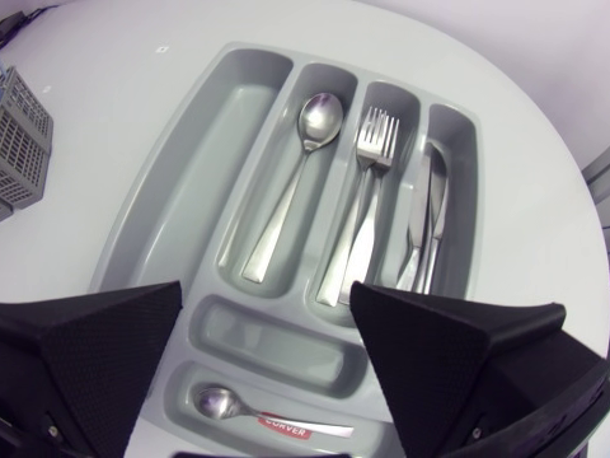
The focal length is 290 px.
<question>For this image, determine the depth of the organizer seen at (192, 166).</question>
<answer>Close to 264 mm.</answer>
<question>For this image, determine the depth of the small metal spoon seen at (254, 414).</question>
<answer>Close to 194 mm.</answer>
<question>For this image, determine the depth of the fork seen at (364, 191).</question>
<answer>Close to 265 mm.</answer>
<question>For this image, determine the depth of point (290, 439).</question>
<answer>Close to 190 mm.</answer>
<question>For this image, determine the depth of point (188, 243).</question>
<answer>Close to 240 mm.</answer>
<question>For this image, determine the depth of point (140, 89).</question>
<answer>Close to 304 mm.</answer>
